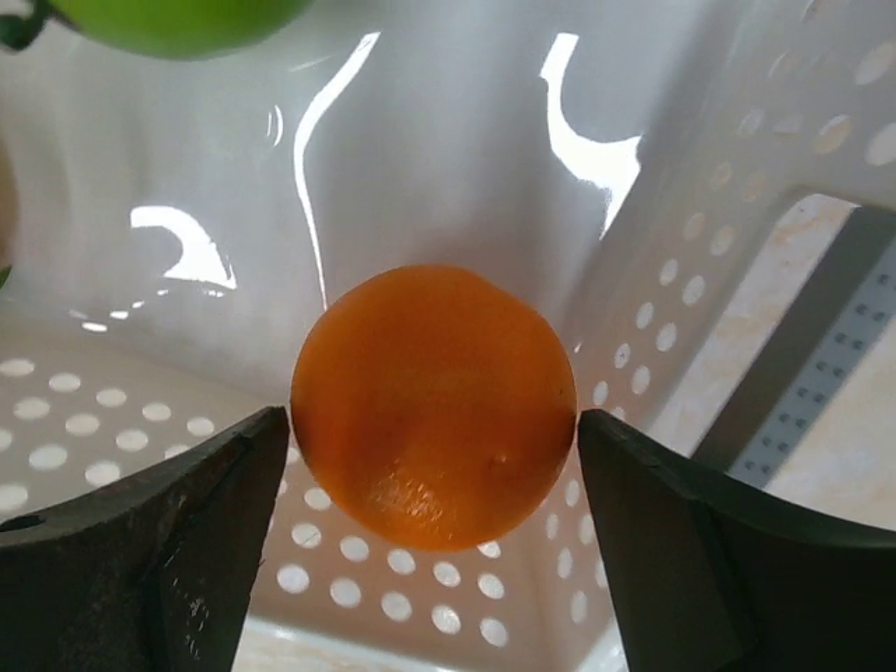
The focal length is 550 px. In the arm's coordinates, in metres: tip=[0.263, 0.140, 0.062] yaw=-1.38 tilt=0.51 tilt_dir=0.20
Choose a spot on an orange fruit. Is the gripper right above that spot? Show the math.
Orange fruit: at (434, 405)
Going straight down, the gripper lands at: (434, 414)
Gap right in the picture ≈ 0.001 m
Gap up in the picture ≈ 0.015 m
Picture right, in the arm's axes = (cos(yaw), sin(yaw)) = (cos(-1.38), sin(-1.38)) = (0.190, -0.982)
Picture up, in the arm's axes = (-sin(yaw), cos(yaw)) = (0.982, 0.190)
Move = gap right · picture right + gap up · picture up = 0.001 · (0.190, -0.982) + 0.015 · (0.982, 0.190) = (0.015, 0.002) m
Goal = tip + move = (0.263, 0.140) + (0.015, 0.002) = (0.278, 0.142) m
Length of the move = √(0.015² + 0.002²) = 0.015 m
Lined up (within 0.02 m)? 0.015 < 0.02, so yes
